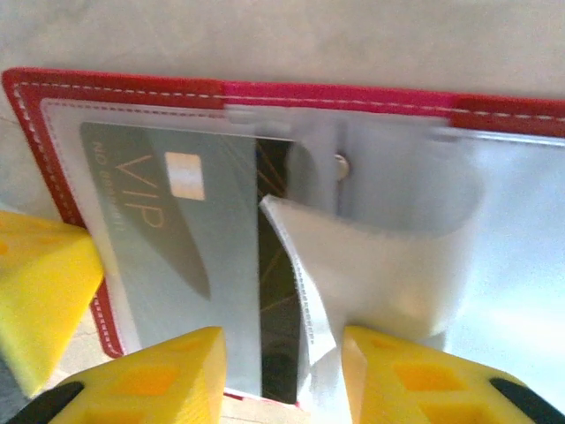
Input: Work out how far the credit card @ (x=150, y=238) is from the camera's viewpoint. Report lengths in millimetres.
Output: Maybe 96 mm.
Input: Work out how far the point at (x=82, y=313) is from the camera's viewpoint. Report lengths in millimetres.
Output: Maybe 99 mm.
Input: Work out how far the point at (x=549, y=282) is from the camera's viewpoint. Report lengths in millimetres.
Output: Maybe 72 mm.
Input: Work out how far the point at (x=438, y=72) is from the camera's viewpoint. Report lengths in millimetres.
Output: Maybe 62 mm.
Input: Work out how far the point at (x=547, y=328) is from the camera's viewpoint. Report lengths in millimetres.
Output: Maybe 77 mm.
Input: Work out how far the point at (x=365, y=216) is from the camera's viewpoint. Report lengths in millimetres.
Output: Maybe 76 mm.
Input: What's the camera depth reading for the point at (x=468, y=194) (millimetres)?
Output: Close to 67 mm.
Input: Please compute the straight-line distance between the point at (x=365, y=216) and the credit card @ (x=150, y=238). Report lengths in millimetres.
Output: Best guess: 58 mm.
